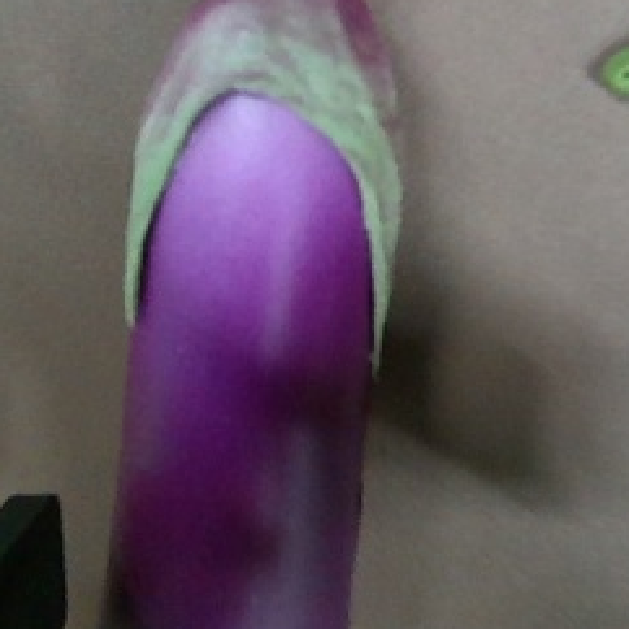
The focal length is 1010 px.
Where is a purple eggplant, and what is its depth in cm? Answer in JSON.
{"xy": [266, 191], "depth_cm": 12.0}
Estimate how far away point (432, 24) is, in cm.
15.5
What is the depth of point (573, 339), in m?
0.163
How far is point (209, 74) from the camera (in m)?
0.121
